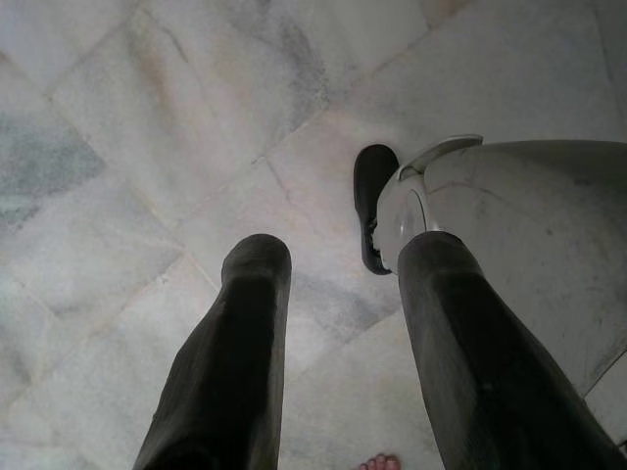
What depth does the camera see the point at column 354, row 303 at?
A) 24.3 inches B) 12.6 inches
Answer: A
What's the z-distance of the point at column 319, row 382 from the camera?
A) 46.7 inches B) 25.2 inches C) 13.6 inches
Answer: B
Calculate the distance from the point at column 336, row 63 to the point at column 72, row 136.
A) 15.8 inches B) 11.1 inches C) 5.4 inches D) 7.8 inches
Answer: A
